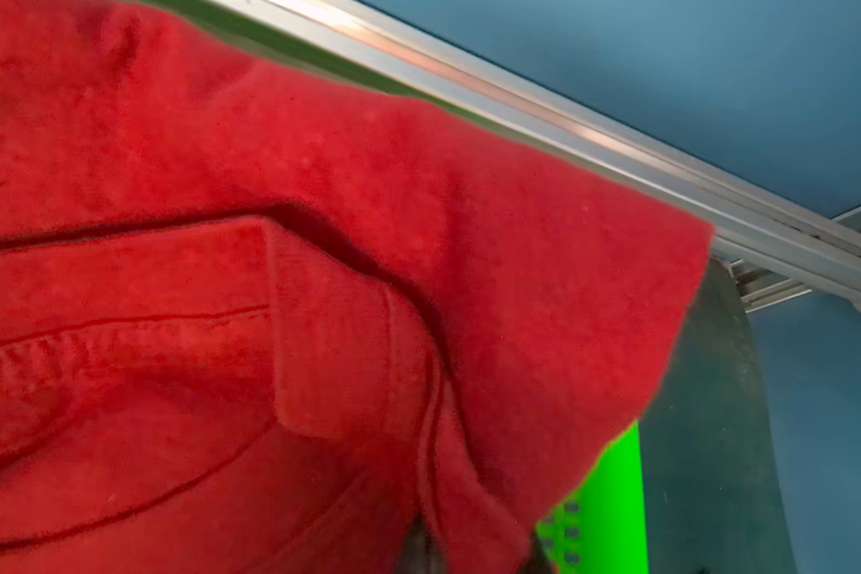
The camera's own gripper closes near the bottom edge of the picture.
The dark red t-shirt at (111, 174) is the target. How far do I shift sideways and vertically to align?
A: 2.8 inches to the right, 2.2 inches down B: 2.8 inches to the right, 2.2 inches up C: 2.8 inches to the left, 2.2 inches down D: 2.8 inches to the left, 2.2 inches up
Answer: D
In this wrist-cam shot, is the basket at (616, 535) on the left or the right side of the fingers?
A: right B: left
Answer: A
how far do the fingers have to go forward to get to the basket at (616, 535)
A: 2.3 inches B: 0.9 inches C: 1.4 inches D: 0.5 inches
Answer: A
